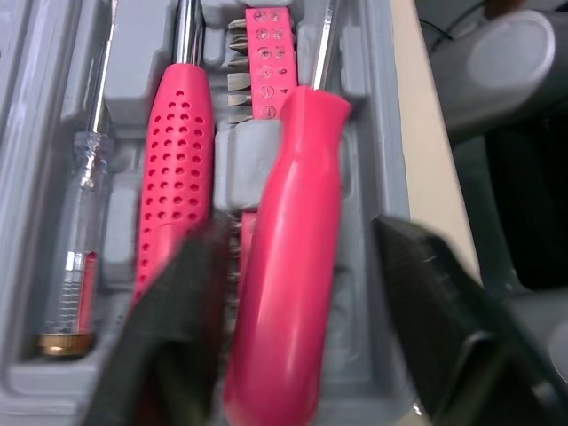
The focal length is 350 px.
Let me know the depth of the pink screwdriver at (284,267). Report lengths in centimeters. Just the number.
8
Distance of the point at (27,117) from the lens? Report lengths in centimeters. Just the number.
11
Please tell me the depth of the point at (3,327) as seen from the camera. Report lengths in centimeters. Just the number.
10
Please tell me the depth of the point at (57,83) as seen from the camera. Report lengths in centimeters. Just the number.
12
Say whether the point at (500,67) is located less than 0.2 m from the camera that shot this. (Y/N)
N
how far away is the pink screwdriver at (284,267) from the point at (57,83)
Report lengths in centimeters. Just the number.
10
